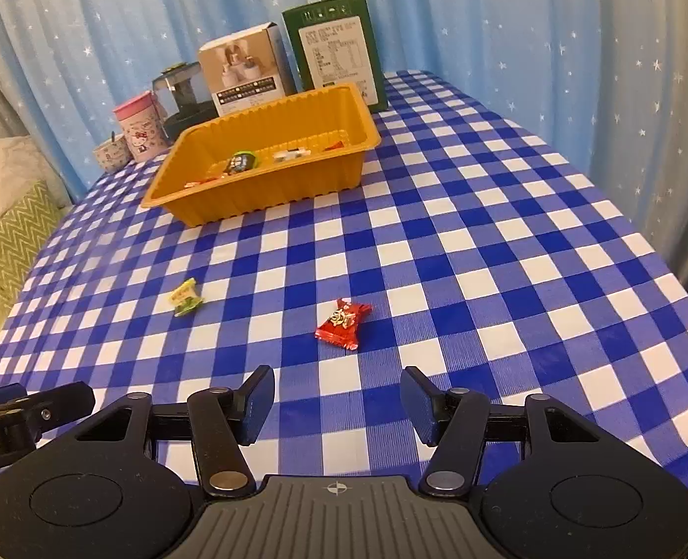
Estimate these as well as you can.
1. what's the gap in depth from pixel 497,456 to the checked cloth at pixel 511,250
about 12.6 cm
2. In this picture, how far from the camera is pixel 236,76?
about 56.7 cm
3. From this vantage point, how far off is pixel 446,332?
about 24.7 cm
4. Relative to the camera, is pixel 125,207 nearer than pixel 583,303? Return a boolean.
false
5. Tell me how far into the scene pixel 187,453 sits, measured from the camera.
about 21.4 cm
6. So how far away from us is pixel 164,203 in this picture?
about 36.1 cm
